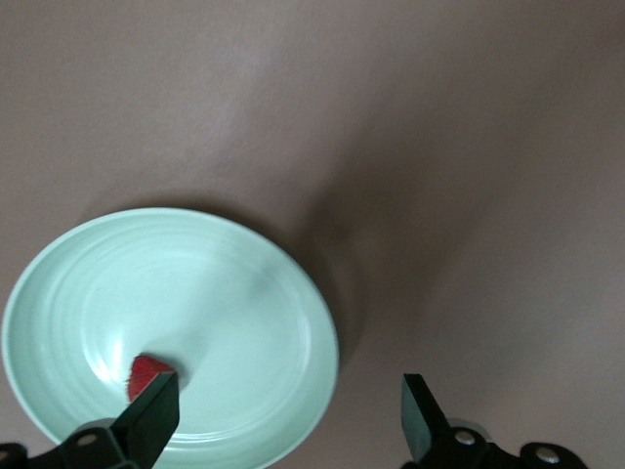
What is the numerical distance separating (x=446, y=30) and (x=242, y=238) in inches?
6.36

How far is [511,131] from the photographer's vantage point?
0.735ft

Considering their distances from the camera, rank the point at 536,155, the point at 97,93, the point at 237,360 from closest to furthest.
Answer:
the point at 97,93 < the point at 536,155 < the point at 237,360

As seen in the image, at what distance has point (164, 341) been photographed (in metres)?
0.247

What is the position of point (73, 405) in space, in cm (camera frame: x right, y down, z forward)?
(-15.9, 11.0, 24.7)

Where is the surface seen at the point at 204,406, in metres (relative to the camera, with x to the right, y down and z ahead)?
(-0.077, 0.117, 0.263)

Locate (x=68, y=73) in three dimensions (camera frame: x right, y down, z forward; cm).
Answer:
(-13.3, -8.9, 20.2)

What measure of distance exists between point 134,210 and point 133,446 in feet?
0.402

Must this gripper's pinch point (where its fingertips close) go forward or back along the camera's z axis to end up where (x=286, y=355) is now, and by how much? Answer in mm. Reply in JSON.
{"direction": "forward", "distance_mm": 89}

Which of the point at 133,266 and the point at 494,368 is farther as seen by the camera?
the point at 494,368

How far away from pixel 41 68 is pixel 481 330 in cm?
31.2

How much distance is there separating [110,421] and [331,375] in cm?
15.5

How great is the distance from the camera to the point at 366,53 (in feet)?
0.681

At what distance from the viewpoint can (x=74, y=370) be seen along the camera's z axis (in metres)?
0.246

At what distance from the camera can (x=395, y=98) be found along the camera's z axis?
215mm

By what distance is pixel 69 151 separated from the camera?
214 millimetres

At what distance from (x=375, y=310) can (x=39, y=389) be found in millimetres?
220

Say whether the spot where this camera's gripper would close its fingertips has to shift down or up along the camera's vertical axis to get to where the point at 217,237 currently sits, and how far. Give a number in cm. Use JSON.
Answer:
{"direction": "up", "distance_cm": 6.3}

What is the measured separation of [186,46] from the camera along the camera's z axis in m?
0.202

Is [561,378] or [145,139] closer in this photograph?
[145,139]

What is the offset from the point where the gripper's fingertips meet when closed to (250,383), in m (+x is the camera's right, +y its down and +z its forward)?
(-0.034, 0.037, 0.095)

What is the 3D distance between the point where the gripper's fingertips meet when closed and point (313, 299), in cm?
6.7

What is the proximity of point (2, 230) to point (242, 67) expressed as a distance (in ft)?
0.567

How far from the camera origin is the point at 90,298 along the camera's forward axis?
0.767 ft

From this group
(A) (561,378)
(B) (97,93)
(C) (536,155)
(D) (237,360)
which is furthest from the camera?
(A) (561,378)

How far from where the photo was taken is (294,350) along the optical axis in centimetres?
25.2
